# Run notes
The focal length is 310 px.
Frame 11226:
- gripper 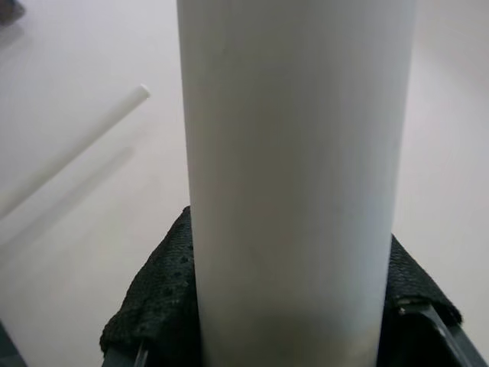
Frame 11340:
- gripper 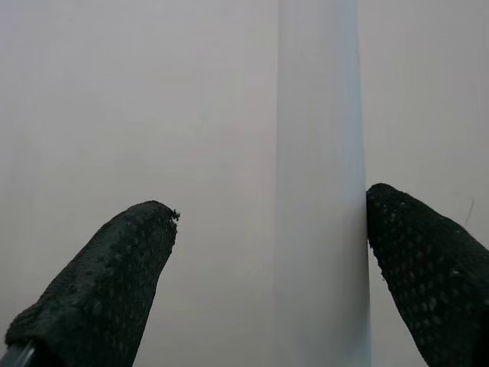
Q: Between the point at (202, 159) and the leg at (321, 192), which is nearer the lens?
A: The nearer to the camera, of the leg at (321, 192) and the point at (202, 159), is the leg at (321, 192).
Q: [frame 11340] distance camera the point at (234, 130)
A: From where the picture was taken, the point at (234, 130) is about 483 millimeters away.
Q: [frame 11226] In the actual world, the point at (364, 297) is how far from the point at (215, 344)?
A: The Euclidean distance from the point at (364, 297) to the point at (215, 344) measures 30 millimeters.
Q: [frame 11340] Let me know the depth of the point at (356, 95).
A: Relative to the camera, the point at (356, 95) sits at a depth of 97 millimeters.
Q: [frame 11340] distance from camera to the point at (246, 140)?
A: The point at (246, 140) has a depth from the camera of 483 millimeters.
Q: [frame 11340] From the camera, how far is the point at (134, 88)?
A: The distance between the lens and the point at (134, 88) is 486 millimeters.
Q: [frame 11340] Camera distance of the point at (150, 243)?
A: The point at (150, 243) lies at roughly 78 millimeters from the camera.
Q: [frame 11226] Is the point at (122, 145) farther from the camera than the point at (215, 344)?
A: Yes.
